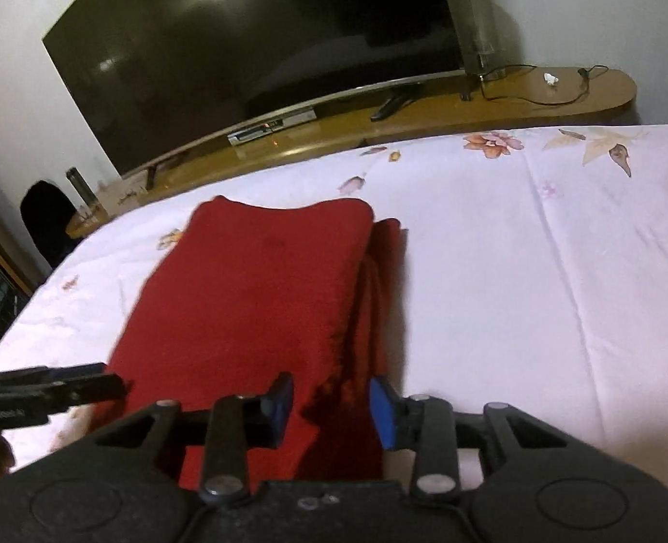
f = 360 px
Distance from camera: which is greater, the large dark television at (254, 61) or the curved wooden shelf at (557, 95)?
The large dark television.
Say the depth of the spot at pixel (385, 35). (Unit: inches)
~26.2 in.
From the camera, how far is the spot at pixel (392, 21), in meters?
~0.636 m.
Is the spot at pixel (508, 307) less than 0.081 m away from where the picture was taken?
No.
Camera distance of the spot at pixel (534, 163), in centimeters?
~29.9 cm.
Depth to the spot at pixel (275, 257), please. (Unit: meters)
~0.244 m.
